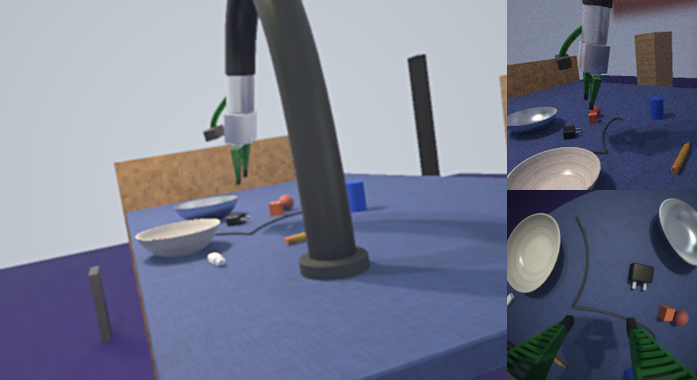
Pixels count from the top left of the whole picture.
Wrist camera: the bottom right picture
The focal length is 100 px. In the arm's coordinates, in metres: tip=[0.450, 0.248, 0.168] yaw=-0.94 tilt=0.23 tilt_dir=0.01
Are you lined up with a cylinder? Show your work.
Cylinder: pixel (629, 376)
Where the gripper would land: (600, 298)
Gap right in the picture ≈ 0.060 m
Gap up in the picture ≈ -0.209 m
Picture right, in the arm's axes = (cos(yaw), sin(yaw)) = (cos(-0.94), sin(-0.94)) = (0.590, -0.808)
Picture up, in the arm's axes = (-sin(yaw), cos(yaw)) = (0.808, 0.590)
Move = gap right × picture right + gap up × picture up = 0.060 × (0.590, -0.808) + (-0.209) × (0.808, 0.590) = (-0.133, -0.172) m
Goal = tip + move = (0.450, 0.248) + (-0.133, -0.172) = (0.317, 0.076) m
Distance to move = √((-0.133)² + (-0.172)²) = 0.217 m
Lined up (within 0.02 m)? 0.217 ≥ 0.02, so no
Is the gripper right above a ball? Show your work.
Ball: pixel (680, 318)
Where the gripper would land: (600, 298)
Gap right in the picture ≈ 0.172 m
Gap up in the picture ≈ -0.044 m
Picture right, in the arm's axes = (cos(yaw), sin(yaw)) = (cos(-0.94), sin(-0.94)) = (0.590, -0.808)
Picture up, in the arm's axes = (-sin(yaw), cos(yaw)) = (0.808, 0.590)
Move = gap right × picture right + gap up × picture up = 0.172 × (0.590, -0.808) + (-0.044) × (0.808, 0.590) = (0.066, -0.165) m
Goal = tip + move = (0.450, 0.248) + (0.066, -0.165) = (0.516, 0.083) m
Distance to move = √(0.066² + (-0.165)²) = 0.178 m
Lined up (within 0.02 m)? 0.178 ≥ 0.02, so no
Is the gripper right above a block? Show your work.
Block: pixel (666, 313)
Where the gripper would land: (600, 298)
Gap right in the picture ≈ 0.129 m
Gap up in the picture ≈ -0.027 m
Picture right, in the arm's axes = (cos(yaw), sin(yaw)) = (cos(-0.94), sin(-0.94)) = (0.590, -0.808)
Picture up, in the arm's axes = (-sin(yaw), cos(yaw)) = (0.808, 0.590)
Move = gap right × picture right + gap up × picture up = 0.129 × (0.590, -0.808) + (-0.027) × (0.808, 0.590) = (0.054, -0.120) m
Goal = tip + move = (0.450, 0.248) + (0.054, -0.120) = (0.504, 0.128) m
Distance to move = √(0.054² + (-0.120)²) = 0.132 m
Lined up (within 0.02 m)? 0.132 ≥ 0.02, so no
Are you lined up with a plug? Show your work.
Plug: pixel (641, 274)
Where the gripper would land: (600, 298)
Gap right in the picture ≈ 0.071 m
Gap up in the picture ≈ 0.047 m
Picture right, in the arm's axes = (cos(yaw), sin(yaw)) = (cos(-0.94), sin(-0.94)) = (0.590, -0.808)
Picture up, in the arm's axes = (-sin(yaw), cos(yaw)) = (0.808, 0.590)
Move = gap right × picture right + gap up × picture up = 0.071 × (0.590, -0.808) + 0.047 × (0.808, 0.590) = (0.080, -0.030) m
Goal = tip + move = (0.450, 0.248) + (0.080, -0.030) = (0.530, 0.218) m
Distance to move = √(0.080² + (-0.030)²) = 0.085 m
Lined up (within 0.02 m)? 0.085 ≥ 0.02, so no
